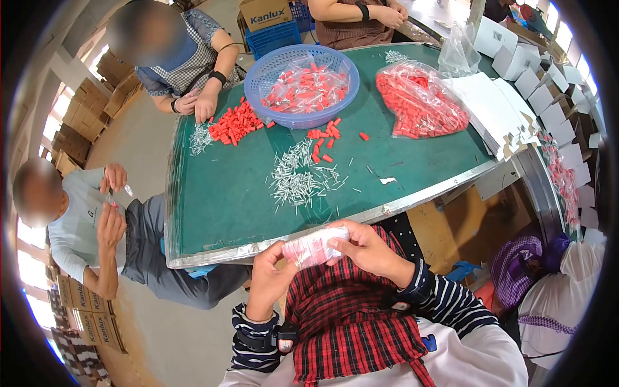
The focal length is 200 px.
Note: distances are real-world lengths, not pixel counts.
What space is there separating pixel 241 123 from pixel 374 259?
47.4cm

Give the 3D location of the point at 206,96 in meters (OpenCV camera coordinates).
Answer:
(-0.329, -0.286, 0.523)

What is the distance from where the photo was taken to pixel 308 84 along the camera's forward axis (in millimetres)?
467

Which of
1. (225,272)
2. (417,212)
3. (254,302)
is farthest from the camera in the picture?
(417,212)

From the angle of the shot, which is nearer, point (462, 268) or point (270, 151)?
point (270, 151)

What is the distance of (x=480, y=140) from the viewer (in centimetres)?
38.9

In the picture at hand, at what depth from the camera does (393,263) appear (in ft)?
0.866

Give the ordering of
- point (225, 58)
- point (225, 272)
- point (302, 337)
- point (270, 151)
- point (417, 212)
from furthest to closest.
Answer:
point (417, 212), point (225, 272), point (225, 58), point (270, 151), point (302, 337)

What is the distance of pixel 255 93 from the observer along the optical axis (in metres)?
0.431

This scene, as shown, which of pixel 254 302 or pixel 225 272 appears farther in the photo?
pixel 225 272

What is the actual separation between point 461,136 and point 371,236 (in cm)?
39.9

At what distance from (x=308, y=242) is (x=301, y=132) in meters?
0.289

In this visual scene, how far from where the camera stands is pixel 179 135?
1.933ft

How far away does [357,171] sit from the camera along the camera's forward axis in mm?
424

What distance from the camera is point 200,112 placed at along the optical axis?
1.721 feet

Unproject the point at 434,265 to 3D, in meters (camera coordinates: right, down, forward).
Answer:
(0.718, 0.456, 0.910)

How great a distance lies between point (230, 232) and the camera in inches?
16.61

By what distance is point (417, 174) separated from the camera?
0.393m

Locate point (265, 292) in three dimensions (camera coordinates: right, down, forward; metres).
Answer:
(-0.065, 0.154, 0.254)

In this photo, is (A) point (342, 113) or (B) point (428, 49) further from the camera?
(B) point (428, 49)

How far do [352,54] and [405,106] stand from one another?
330 mm

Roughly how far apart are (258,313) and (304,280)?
0.226 m

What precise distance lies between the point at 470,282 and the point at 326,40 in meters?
1.523
